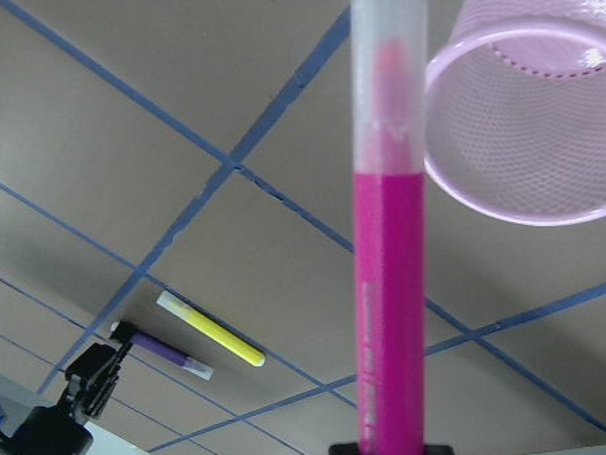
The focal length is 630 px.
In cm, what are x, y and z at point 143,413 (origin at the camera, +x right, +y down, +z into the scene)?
(-26.5, 31.1, 104.5)

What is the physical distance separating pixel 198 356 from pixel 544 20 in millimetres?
637

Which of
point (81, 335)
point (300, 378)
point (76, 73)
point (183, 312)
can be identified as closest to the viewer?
point (76, 73)

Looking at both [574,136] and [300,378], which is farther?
[300,378]

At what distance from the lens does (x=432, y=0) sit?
0.992ft

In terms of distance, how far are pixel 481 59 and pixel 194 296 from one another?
0.422m

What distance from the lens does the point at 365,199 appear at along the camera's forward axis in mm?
131

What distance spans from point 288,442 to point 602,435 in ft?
1.544

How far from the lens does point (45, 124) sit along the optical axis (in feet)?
1.634

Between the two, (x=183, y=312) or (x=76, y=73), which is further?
(x=183, y=312)

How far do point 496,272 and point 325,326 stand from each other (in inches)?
7.90

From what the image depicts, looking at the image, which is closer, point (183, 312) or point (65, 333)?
point (183, 312)

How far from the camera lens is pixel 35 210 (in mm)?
610

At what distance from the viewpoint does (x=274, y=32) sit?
1.154 feet

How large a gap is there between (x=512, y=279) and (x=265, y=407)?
0.476 meters

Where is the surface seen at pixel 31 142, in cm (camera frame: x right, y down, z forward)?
(-21.8, -6.8, 52.3)

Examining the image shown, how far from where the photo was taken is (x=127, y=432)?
1173mm

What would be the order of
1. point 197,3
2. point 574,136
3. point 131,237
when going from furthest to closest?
1. point 131,237
2. point 197,3
3. point 574,136

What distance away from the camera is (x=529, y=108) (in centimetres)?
28.7

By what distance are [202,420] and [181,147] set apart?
615 millimetres

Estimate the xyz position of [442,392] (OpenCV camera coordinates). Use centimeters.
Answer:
(13.8, 16.4, 60.6)

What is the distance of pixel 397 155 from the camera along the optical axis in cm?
12.8

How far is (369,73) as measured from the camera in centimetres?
12.8
